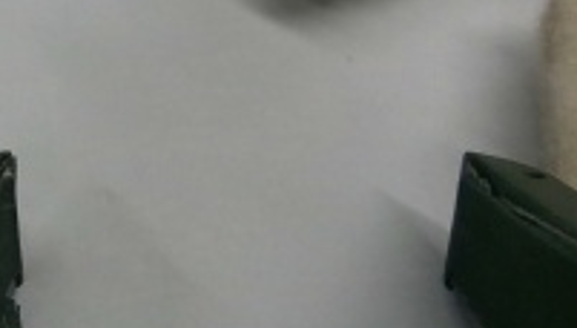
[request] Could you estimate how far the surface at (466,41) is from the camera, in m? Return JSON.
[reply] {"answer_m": 0.139}
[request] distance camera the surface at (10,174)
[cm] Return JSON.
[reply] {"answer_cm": 8.1}
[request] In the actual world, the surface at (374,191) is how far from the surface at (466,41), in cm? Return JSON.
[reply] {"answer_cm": 4.3}
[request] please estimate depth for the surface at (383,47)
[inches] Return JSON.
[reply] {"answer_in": 5.3}
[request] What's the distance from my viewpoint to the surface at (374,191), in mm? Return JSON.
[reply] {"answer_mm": 118}
